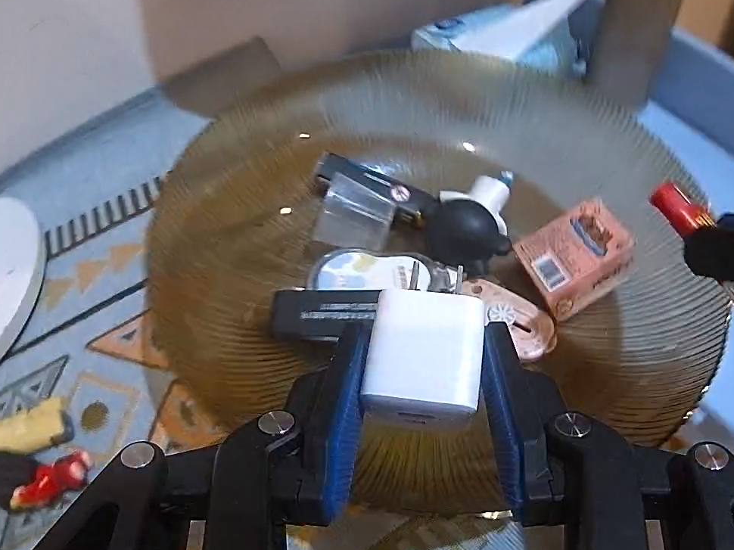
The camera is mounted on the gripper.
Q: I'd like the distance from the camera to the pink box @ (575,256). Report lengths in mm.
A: 232 mm.
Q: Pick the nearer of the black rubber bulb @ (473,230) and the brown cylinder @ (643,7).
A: The black rubber bulb.
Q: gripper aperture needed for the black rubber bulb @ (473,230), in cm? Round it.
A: 5 cm.
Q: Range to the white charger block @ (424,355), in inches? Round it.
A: 4 in.
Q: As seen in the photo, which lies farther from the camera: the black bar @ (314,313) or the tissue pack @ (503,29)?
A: The tissue pack.
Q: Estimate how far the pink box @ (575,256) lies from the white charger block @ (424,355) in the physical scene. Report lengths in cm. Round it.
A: 15 cm.
